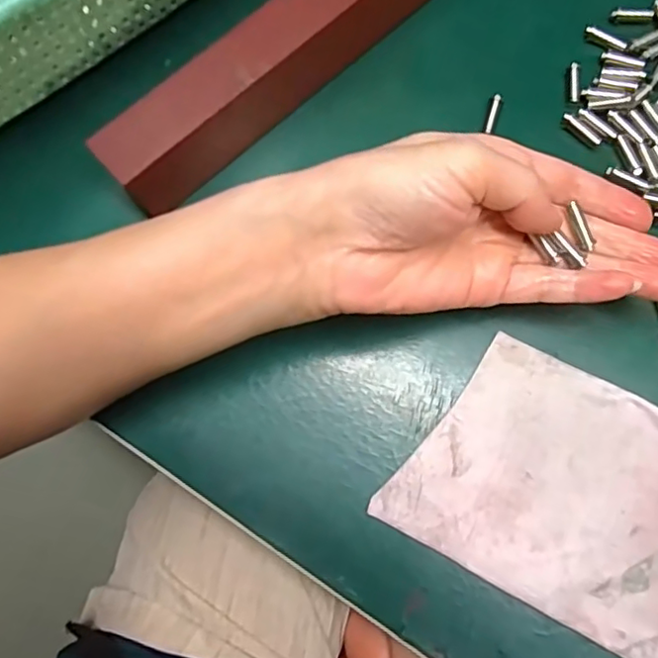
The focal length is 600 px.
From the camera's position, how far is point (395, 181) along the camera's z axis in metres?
0.185

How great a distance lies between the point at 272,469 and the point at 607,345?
0.495ft

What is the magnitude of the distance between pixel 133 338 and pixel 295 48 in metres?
0.136

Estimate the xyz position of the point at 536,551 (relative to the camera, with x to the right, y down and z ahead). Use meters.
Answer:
(0.082, 0.086, 0.229)

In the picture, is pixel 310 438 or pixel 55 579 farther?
pixel 55 579

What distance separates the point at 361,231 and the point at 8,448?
0.159m

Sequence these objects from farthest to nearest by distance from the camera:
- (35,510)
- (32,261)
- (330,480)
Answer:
(35,510) → (330,480) → (32,261)

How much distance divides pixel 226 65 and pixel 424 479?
186 millimetres

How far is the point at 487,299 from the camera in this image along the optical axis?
22.3 cm

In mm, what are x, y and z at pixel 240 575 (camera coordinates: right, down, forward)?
(-55, 162, 416)

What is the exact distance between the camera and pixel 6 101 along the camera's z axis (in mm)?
268

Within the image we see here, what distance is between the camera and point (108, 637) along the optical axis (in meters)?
0.427

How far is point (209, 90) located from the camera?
0.243 meters

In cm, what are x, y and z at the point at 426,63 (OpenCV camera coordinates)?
(5.0, -13.1, 28.3)

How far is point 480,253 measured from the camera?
0.221 metres

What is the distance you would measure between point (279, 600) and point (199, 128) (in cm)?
31.6

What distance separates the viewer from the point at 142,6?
0.271 m

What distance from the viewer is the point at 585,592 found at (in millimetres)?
222

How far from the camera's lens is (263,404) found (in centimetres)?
25.4

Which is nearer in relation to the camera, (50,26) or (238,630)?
(50,26)

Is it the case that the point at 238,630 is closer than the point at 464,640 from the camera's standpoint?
No

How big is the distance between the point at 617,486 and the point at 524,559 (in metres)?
0.047

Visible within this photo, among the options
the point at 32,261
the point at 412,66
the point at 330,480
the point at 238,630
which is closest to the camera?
the point at 32,261
